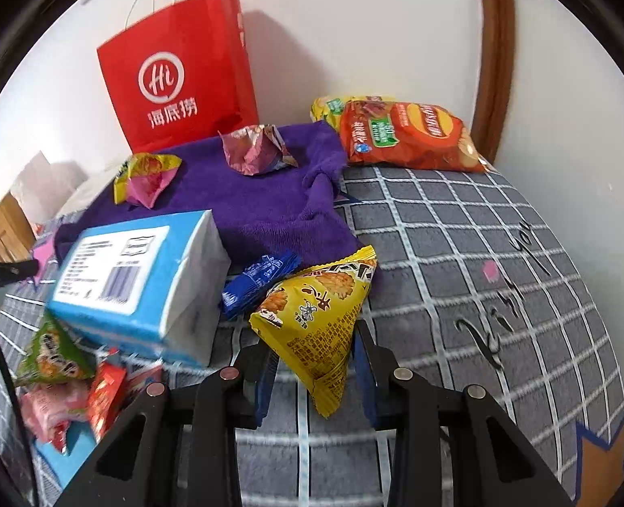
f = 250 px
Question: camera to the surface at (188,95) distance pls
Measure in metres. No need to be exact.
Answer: Around 0.28 metres.

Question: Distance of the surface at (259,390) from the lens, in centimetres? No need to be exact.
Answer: Around 7 centimetres.

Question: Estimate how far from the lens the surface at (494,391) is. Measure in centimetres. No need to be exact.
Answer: Around 10 centimetres.

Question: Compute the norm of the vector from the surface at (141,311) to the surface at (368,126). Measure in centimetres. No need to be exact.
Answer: Around 29 centimetres.

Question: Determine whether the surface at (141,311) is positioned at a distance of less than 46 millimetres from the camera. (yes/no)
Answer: No.

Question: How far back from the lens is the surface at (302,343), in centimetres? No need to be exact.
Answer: Around 9 centimetres.

